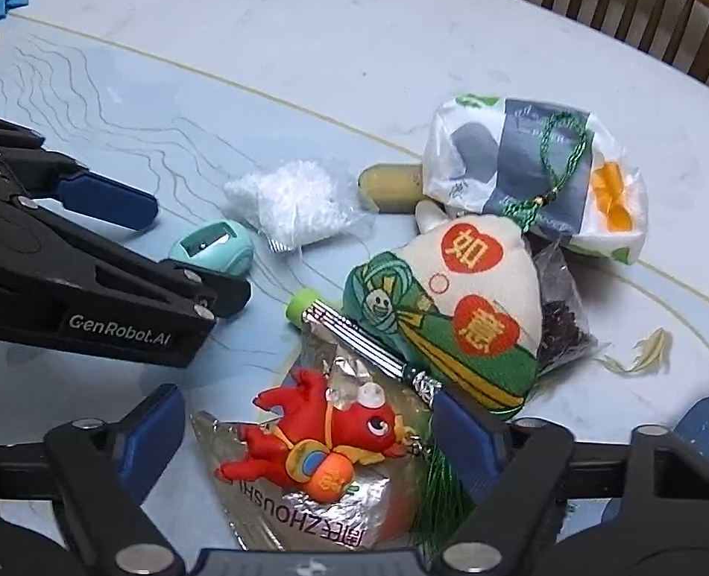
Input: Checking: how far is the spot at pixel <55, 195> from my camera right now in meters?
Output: 0.20
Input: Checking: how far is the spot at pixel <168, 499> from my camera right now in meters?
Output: 0.19
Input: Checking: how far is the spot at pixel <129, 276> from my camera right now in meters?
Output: 0.15
